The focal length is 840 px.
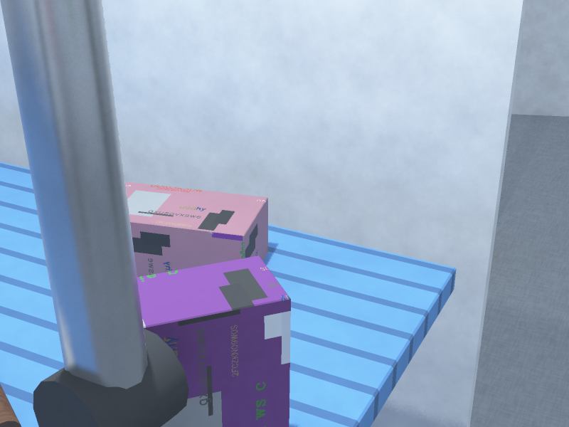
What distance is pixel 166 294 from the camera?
1.842 ft

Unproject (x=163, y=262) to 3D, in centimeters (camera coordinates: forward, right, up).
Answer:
(86.1, -12.4, -5.0)

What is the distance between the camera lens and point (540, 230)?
8.728 feet

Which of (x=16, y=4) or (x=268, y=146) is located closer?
(x=16, y=4)

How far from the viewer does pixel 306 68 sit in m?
1.036

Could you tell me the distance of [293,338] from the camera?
0.784m

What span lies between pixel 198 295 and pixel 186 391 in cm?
8.4

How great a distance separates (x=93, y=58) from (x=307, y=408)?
1.298 feet

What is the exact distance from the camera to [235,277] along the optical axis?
58.1 cm

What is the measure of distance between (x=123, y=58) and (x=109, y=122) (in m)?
0.775

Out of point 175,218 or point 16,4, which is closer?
point 16,4

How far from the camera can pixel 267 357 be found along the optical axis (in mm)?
572

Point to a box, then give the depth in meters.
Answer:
(193, 227), 0.839 meters

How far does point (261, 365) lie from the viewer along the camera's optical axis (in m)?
0.573

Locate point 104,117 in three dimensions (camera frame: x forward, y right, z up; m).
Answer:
(0.406, -0.087, 0.046)

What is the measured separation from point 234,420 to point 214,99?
609 mm

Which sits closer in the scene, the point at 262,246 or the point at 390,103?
the point at 262,246

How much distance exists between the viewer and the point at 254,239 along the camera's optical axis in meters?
0.869
